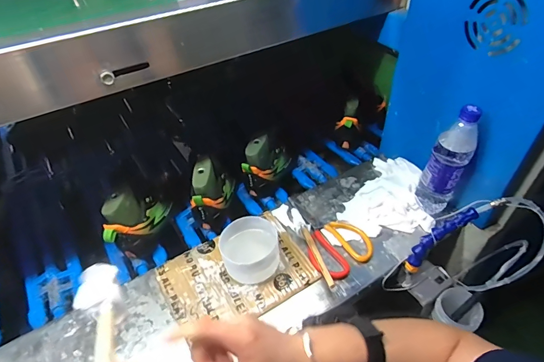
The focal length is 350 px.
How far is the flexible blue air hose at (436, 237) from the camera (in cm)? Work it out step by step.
Edges: (404, 267), (473, 207)
Actual size ≈ 15.3 cm
Size in the image = √((473 − 404)² + (267 − 207)²) = 91 px
Distance = focal length × actual size / size in the image = 350 × 15.3 / 91 = 58.8 cm
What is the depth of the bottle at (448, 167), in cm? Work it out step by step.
Edges: (476, 105), (423, 210)
Actual size ≈ 21.7 cm
Size in the image = √((476 − 423)² + (210 − 105)²) = 118 px
Distance = focal length × actual size / size in the image = 350 × 21.7 / 118 = 64.4 cm
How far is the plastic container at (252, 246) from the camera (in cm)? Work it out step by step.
Edges: (248, 216), (248, 284)
Actual size ≈ 11.4 cm
Size in the image = 284 − 216 = 68 px
Distance = focal length × actual size / size in the image = 350 × 11.4 / 68 = 58.7 cm
